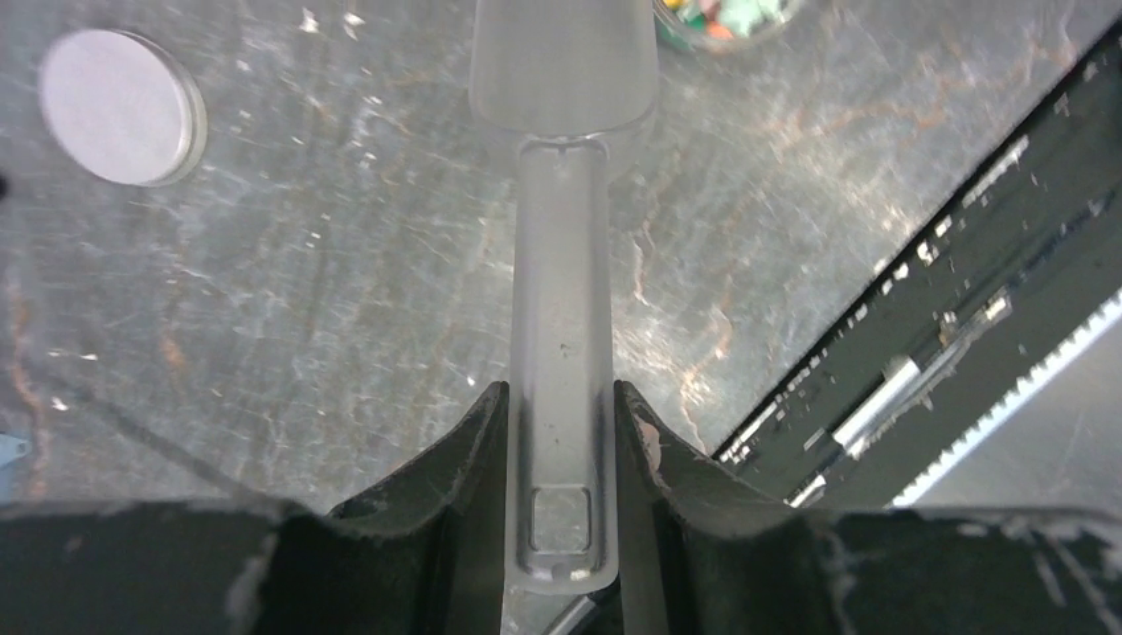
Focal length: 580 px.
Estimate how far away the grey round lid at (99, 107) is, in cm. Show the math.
True span ≈ 8.7 cm
Edge pixels: (41, 107), (203, 107)
Span in the image = 203 − 41 = 162 px
Depth = focal length × true span / span in the image = 580 × 8.7 / 162 = 31.1 cm
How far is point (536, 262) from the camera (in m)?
0.144
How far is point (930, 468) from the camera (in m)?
0.383
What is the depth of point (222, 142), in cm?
33.4
